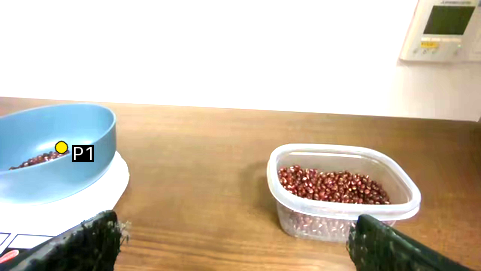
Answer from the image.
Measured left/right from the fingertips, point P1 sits 27.0 cm to the left.
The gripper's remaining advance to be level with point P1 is 25.2 cm.
